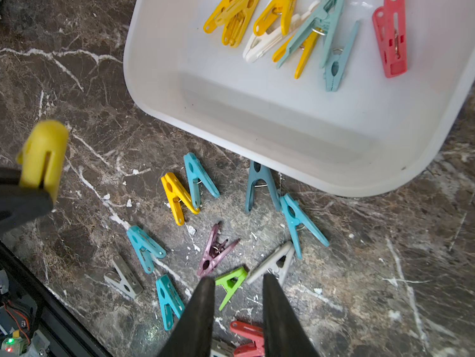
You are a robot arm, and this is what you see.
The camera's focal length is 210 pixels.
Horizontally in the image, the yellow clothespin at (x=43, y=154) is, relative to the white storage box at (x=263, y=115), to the left.
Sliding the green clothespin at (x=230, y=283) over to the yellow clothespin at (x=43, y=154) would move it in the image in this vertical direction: up.
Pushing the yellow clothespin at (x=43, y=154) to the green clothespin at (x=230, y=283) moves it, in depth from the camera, farther
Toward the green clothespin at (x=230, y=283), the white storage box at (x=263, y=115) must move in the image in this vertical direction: down.
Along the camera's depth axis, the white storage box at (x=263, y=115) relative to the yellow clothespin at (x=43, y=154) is farther.
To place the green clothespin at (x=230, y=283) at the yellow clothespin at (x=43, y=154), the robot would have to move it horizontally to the left in the image.
